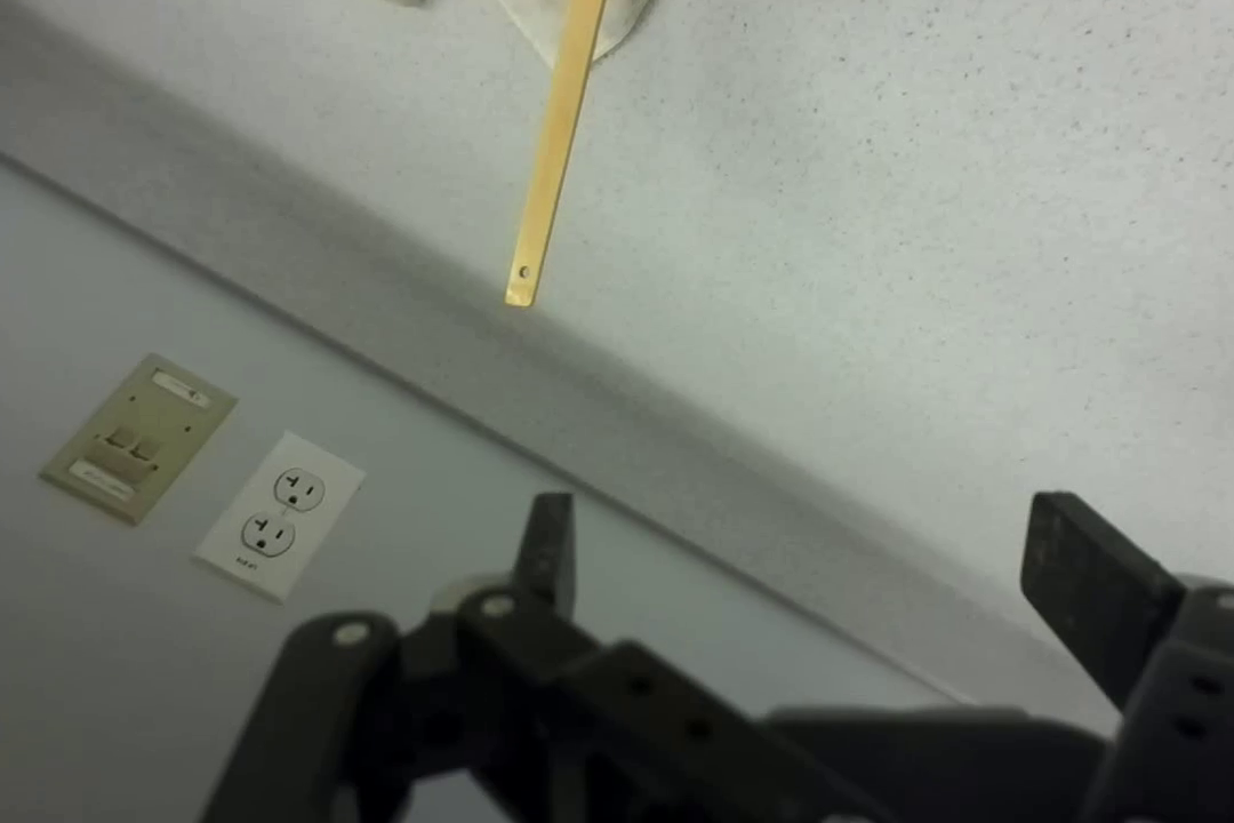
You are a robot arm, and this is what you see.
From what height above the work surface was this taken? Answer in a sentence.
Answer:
The camera is at 0.436 m.
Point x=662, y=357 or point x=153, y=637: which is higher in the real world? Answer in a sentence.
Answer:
Point x=153, y=637 is higher.
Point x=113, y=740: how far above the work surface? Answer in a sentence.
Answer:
It's 0.406 m up.
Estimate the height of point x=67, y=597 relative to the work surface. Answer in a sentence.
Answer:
It's 0.347 m up.
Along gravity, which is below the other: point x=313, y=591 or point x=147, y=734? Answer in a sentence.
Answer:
It's point x=313, y=591.
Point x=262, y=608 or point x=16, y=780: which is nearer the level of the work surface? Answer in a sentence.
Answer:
Point x=262, y=608 is lower.
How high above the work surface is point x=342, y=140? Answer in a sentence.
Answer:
It's 0.000 m up.
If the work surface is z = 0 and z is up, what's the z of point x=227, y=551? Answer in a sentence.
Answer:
It's 0.278 m up.
